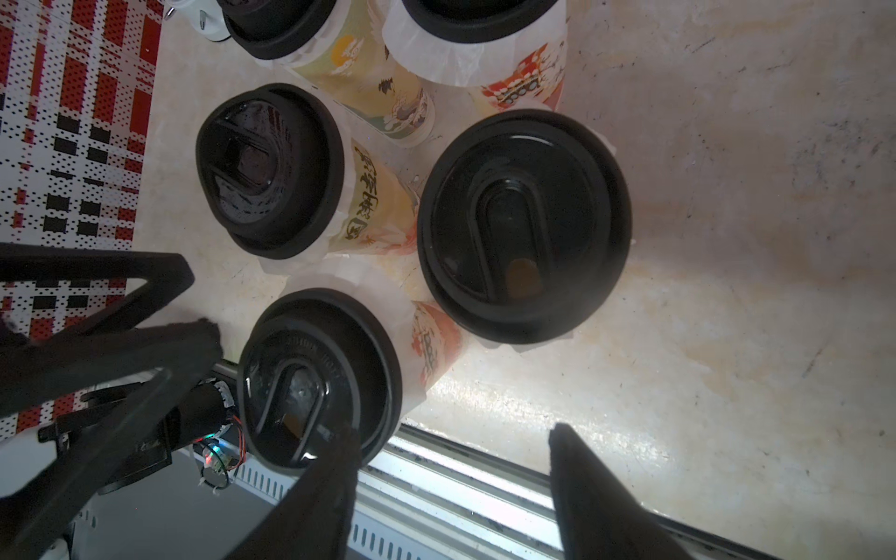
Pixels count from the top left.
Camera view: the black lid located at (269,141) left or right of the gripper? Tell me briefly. I'd say left.
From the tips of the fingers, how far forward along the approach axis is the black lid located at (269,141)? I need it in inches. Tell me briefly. Roughly 4.4 inches ahead of the tips.
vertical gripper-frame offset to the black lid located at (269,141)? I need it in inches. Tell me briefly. Offset is 2.9 inches up.
